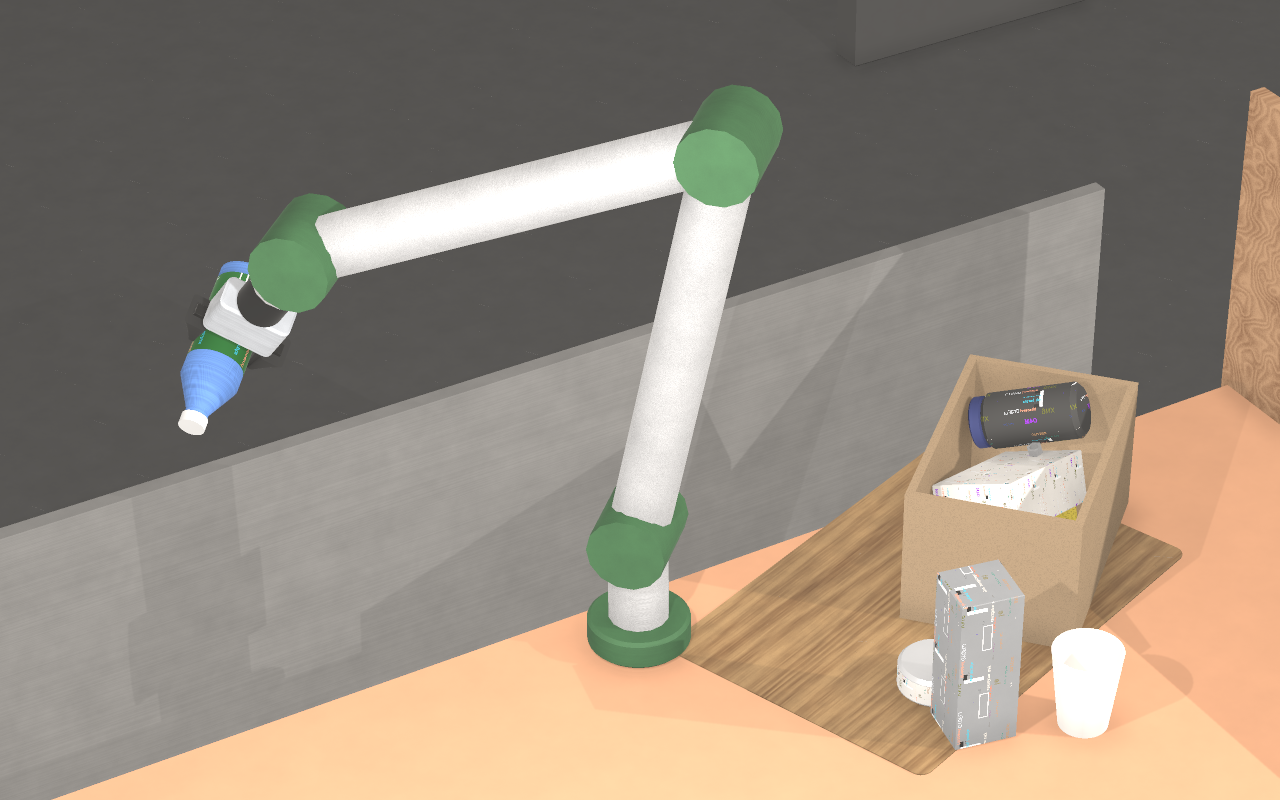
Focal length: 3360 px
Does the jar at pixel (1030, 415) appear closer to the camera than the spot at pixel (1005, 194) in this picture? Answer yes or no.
Yes
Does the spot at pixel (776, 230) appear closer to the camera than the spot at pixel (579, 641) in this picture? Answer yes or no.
No
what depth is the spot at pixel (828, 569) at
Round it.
3.9 m
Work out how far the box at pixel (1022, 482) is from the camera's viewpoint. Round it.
3.8 m
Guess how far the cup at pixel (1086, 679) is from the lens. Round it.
3.6 m
